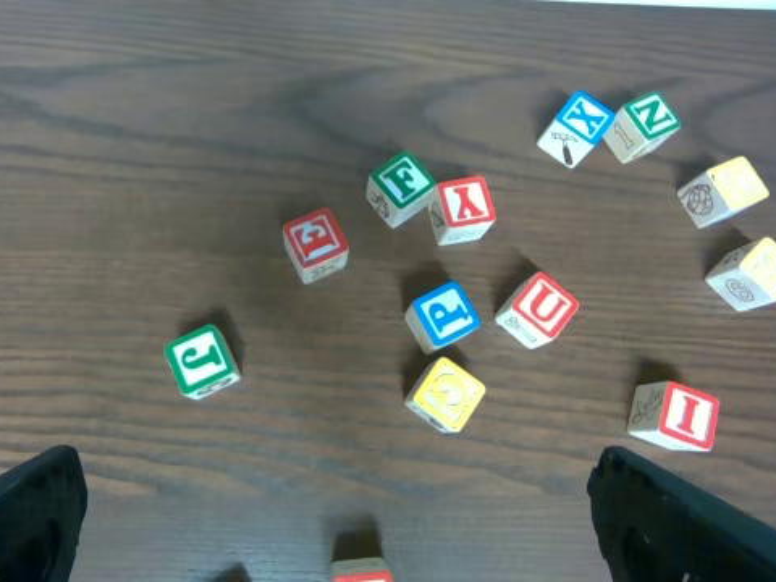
To stop the block at x=673, y=419 from being pushed sideways into the yellow cube at x=447, y=395, which side of the block at x=673, y=419 should a stopper go on, right or left, as the camera sees it?
Answer: left
Should I advise someone starting from the yellow cube at x=447, y=395 to search to the right in the image for the block at x=673, y=419?
Answer: yes
To grab the green-edged cube at x=198, y=354, should the gripper move toward the left or right side of the image?
Answer: left
Dragging the green-edged cube at x=198, y=354 to the left in the image: toward the centre or away from the centre?
Answer: away from the centre
